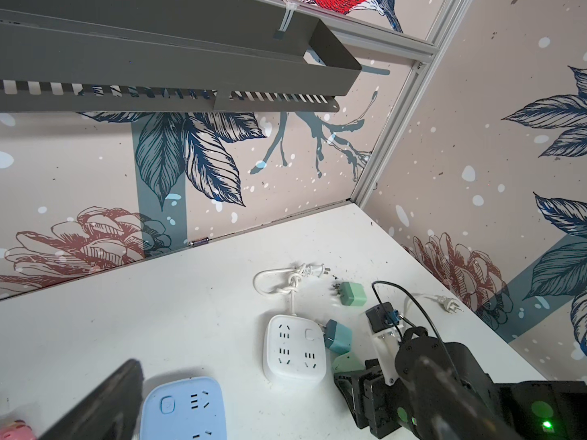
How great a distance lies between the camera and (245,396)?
0.393 meters

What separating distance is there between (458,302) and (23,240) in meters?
0.860

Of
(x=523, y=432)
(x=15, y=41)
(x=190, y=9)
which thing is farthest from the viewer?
(x=190, y=9)

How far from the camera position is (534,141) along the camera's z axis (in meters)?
0.561

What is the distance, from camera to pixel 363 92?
0.650 meters

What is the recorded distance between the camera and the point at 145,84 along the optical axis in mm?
220

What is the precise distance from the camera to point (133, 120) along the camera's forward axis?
0.383 metres

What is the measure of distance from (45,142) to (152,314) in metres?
0.276

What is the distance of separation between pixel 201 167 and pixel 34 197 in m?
0.247

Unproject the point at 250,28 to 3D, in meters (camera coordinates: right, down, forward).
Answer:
(-0.059, -0.241, 0.358)

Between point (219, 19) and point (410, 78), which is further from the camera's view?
point (410, 78)

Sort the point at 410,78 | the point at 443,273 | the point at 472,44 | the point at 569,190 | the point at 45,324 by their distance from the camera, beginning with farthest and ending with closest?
the point at 443,273 → the point at 410,78 → the point at 472,44 → the point at 569,190 → the point at 45,324

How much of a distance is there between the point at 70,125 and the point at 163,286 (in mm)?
274

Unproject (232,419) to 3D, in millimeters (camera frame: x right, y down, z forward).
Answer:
(-85, 255, 369)

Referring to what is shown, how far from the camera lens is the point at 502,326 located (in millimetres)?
693

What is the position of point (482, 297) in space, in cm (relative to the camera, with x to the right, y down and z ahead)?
(46.7, 18.0, 70.9)

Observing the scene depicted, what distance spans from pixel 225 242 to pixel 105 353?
0.932 feet

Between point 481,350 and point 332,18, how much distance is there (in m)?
0.659

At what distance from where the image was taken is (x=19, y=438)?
0.882 ft

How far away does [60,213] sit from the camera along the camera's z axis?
389mm

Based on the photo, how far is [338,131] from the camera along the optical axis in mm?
684

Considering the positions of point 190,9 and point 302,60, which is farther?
point 302,60

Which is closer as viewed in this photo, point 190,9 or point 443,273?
point 190,9
